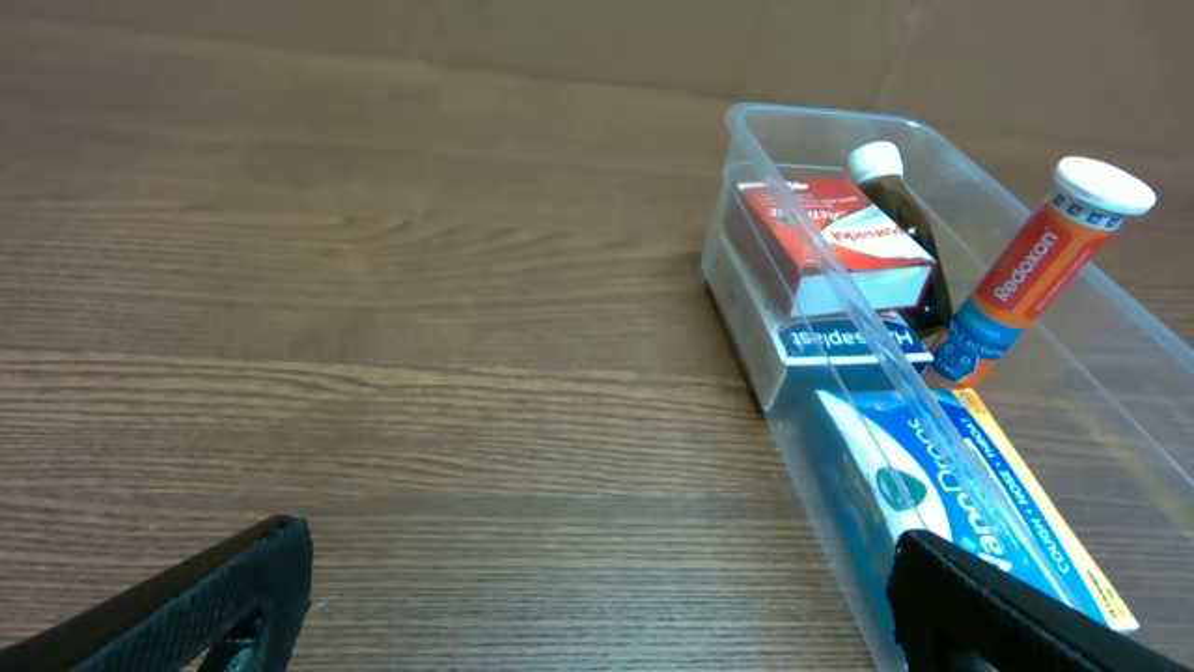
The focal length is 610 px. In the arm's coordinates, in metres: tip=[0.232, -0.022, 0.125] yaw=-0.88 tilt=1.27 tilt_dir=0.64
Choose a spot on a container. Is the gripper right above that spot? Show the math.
Container: at (1088, 392)
Going straight down, the gripper lands: below the image
Gap right in the image ≈ 0.231 m
Gap up in the image ≈ 0.131 m
Image right, in the arm's axes = (cos(yaw), sin(yaw)) = (cos(-0.88), sin(-0.88)) = (0.637, -0.771)
Image up, in the arm's axes = (-sin(yaw), cos(yaw)) = (0.771, 0.637)
Move = gap right × image right + gap up × image up = 0.231 × (0.637, -0.771) + 0.131 × (0.771, 0.637) = (0.248, -0.095) m
New position = tip + move = (0.232, -0.022) + (0.248, -0.095) = (0.480, -0.117) m
Length of the move = √(0.248² + (-0.095)²) = 0.266 m
Lined up (within 0.02 m)? 0.266 ≥ 0.02, so no
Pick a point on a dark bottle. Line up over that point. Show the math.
Dark bottle: at (877, 165)
Going straight down, the gripper lands: below the image
Gap right in the image ≈ 0.166 m
Gap up in the image ≈ 0.269 m
Image right, in the arm's axes = (cos(yaw), sin(yaw)) = (cos(-0.88), sin(-0.88)) = (0.637, -0.771)
Image up, in the arm's axes = (-sin(yaw), cos(yaw)) = (0.771, 0.637)
Move = gap right × image right + gap up × image up = 0.166 × (0.637, -0.771) + 0.269 × (0.771, 0.637) = (0.313, 0.043) m
New position = tip + move = (0.232, -0.022) + (0.313, 0.043) = (0.545, 0.021) m
Length of the move = √(0.313² + 0.043²) = 0.316 m
Lined up before moving (within 0.02 m)? 0.316 ≥ 0.02, so no
